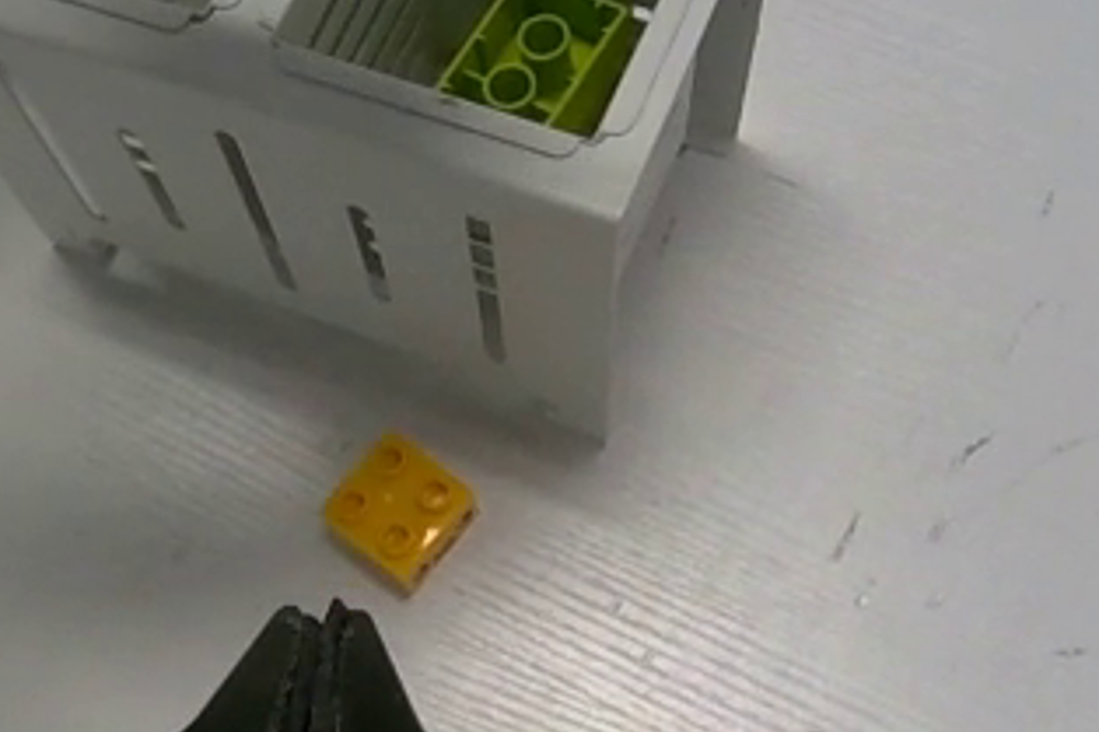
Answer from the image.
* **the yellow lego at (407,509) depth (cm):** 38
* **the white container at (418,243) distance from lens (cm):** 32
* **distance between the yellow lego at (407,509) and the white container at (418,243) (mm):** 84
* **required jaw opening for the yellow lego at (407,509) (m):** 0.04
